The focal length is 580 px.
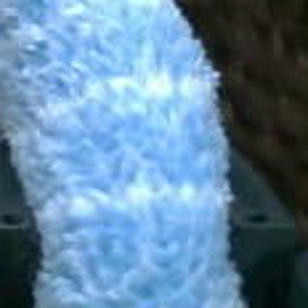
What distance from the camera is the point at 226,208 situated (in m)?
0.08

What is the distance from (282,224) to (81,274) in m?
0.03

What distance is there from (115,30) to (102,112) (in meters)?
0.01

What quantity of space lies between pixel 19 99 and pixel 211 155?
26mm

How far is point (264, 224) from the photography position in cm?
7.9

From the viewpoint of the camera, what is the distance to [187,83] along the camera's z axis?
2.97 inches

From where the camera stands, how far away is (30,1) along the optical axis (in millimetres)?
73

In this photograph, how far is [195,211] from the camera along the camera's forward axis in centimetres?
7.2

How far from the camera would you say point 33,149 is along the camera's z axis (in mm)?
73

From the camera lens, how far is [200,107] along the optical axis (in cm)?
7.6

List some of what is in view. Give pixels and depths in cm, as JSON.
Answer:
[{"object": "sock", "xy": [19, 28], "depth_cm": 7.3}]

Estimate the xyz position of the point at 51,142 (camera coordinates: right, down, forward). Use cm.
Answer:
(-1.3, -0.2, 7.1)

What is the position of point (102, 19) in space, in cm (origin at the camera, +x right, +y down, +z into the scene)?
(-0.7, -1.7, 7.3)

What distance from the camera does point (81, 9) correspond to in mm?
73
